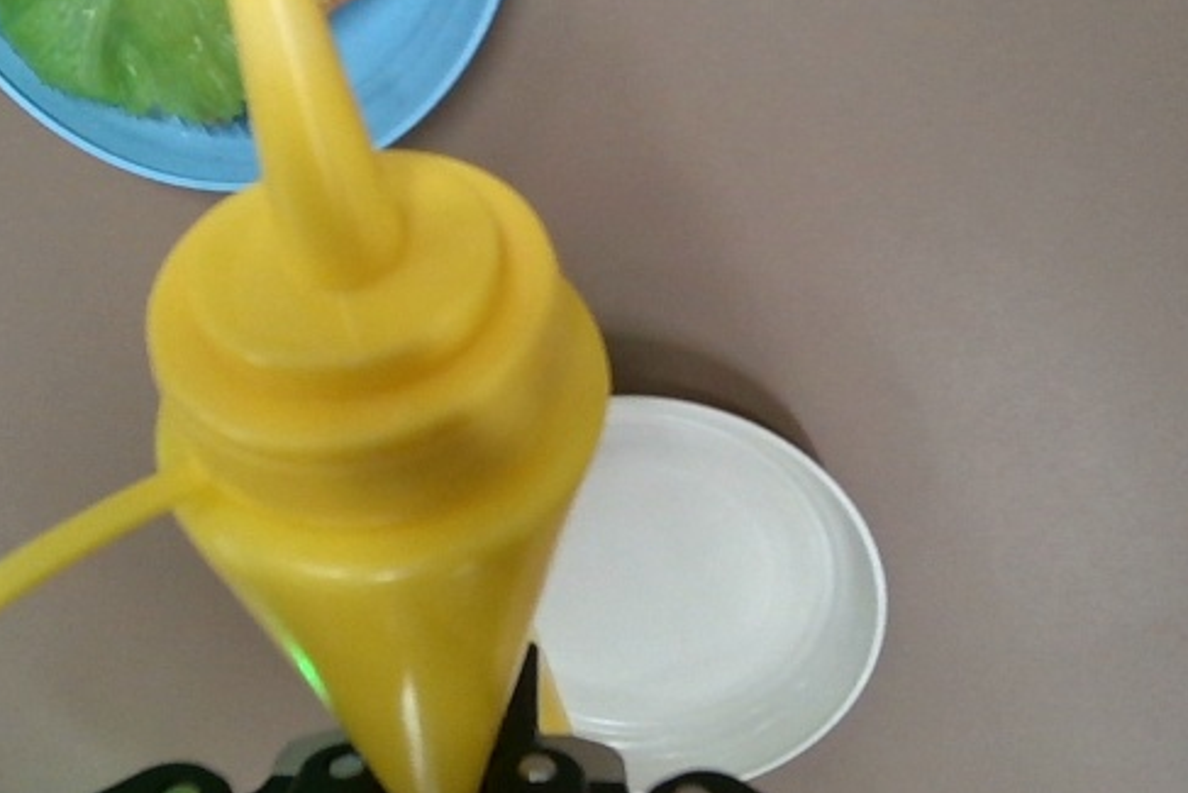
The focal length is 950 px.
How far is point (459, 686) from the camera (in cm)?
10.5
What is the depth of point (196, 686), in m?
0.447
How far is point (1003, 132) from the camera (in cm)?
31.0
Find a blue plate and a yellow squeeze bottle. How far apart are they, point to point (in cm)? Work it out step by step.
Blue plate: pixel (411, 35), depth ~ 30.4 cm
Yellow squeeze bottle: pixel (376, 350), depth ~ 8.1 cm
Offset in the image plane ~ 10.6 cm
Depth offset = 30.4 - 8.1 = 22.3 cm
Straight-line distance = sqrt(offset in the image plane**2 + depth offset**2) = sqrt(10.6**2 + 22.3**2) = 24.7 cm
